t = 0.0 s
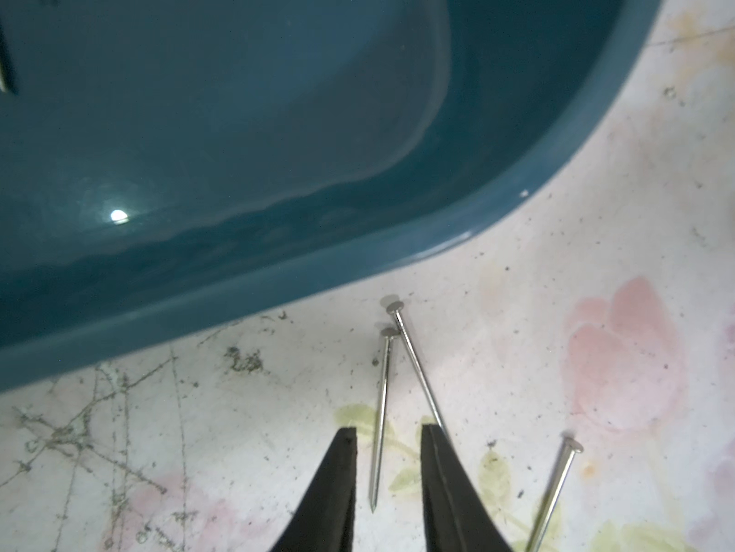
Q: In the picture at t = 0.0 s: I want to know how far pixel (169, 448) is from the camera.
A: 4.8 in.
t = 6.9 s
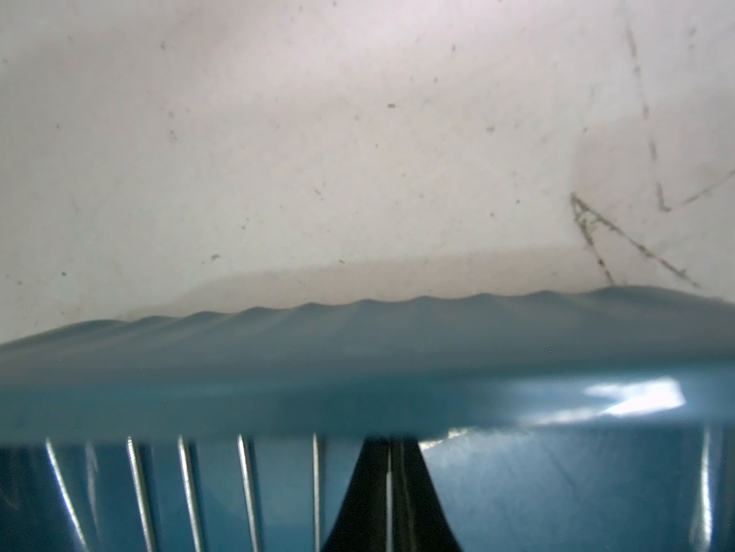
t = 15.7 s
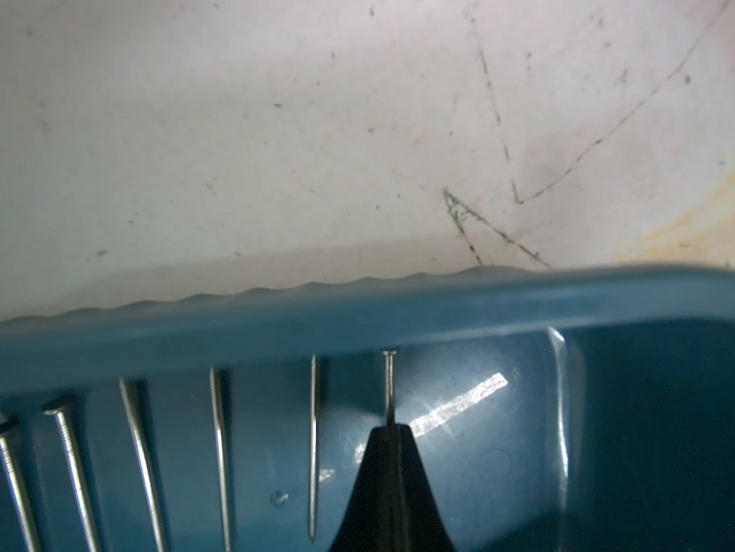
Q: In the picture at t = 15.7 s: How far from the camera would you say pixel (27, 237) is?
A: 3.8 in.
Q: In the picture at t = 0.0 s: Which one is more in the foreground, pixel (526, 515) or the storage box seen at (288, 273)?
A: The storage box seen at (288, 273).
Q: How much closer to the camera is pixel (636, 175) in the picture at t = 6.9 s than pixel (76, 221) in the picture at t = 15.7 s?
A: 0.8 in.
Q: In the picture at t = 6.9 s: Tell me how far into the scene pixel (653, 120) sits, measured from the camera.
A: 2.8 in.
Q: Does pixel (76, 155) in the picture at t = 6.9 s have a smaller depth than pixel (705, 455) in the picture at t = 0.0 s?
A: Yes.
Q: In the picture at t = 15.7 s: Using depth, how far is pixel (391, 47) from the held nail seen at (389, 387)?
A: 3.8 in.
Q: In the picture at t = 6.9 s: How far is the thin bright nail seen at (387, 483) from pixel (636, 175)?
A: 3.9 in.
